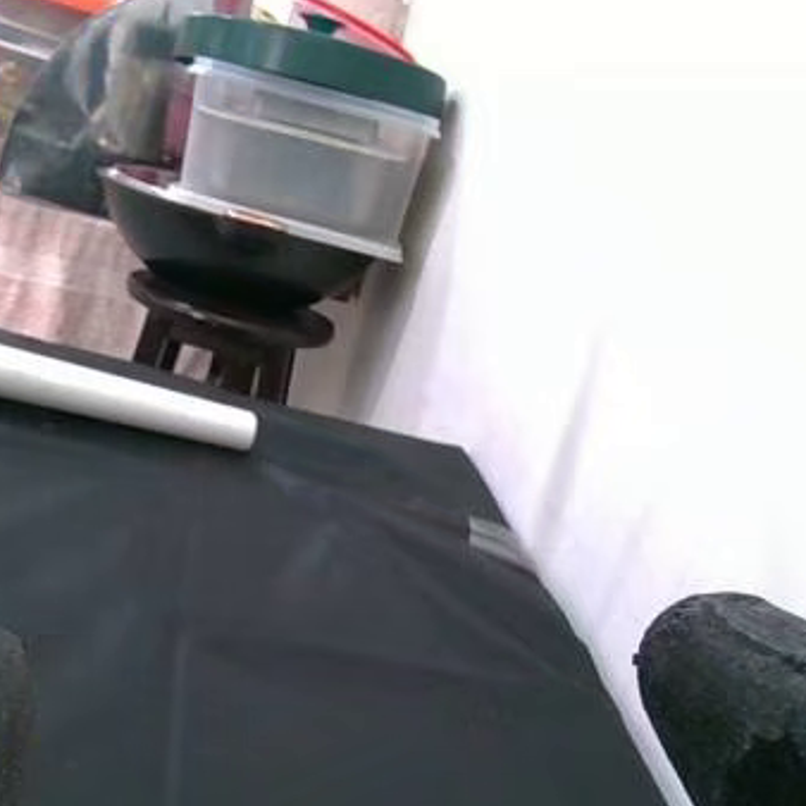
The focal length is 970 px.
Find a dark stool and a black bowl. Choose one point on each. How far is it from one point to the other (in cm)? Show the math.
Dark stool: at (251, 342), depth: about 120.0 cm
Black bowl: at (230, 253), depth: about 112.8 cm
Gap across the image: about 9.3 cm
Depth gap = 120.0 - 112.8 = 7.2 cm
Straight-line distance = sqrt(gap across the image^2 + depth gap^2) = sqrt(9.3^2 + 7.2^2) = 11.8 cm
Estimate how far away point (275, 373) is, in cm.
123.8
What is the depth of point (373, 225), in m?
1.113
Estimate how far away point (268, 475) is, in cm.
59.6
